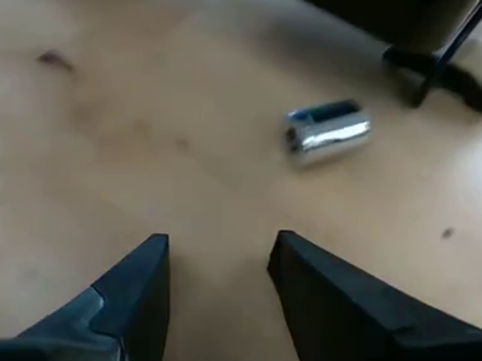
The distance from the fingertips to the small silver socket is 2 in.
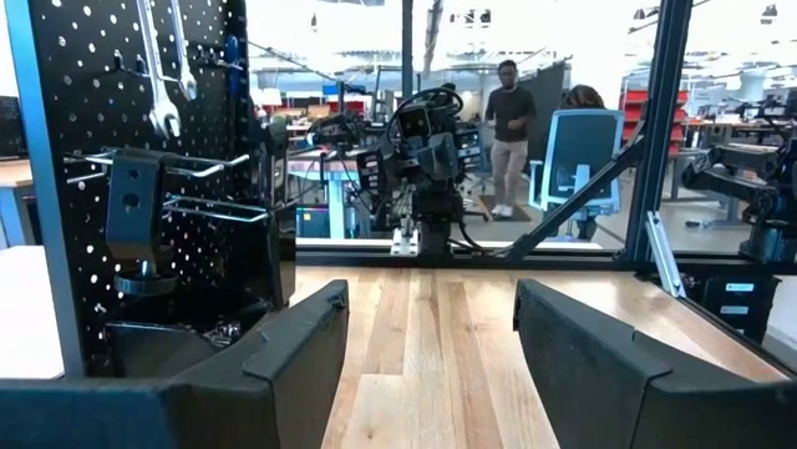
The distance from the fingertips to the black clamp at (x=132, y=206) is 9 in.
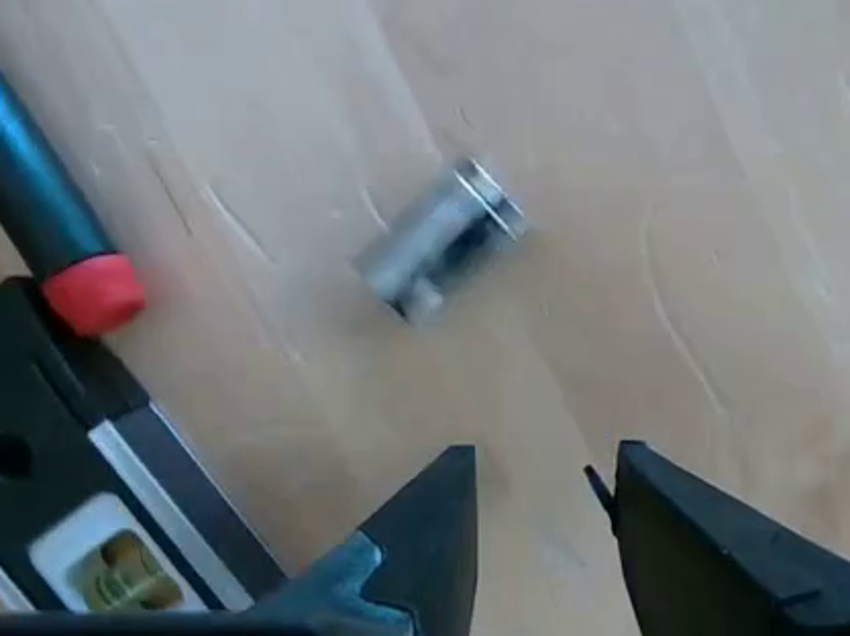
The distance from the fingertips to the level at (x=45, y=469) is 4 in.
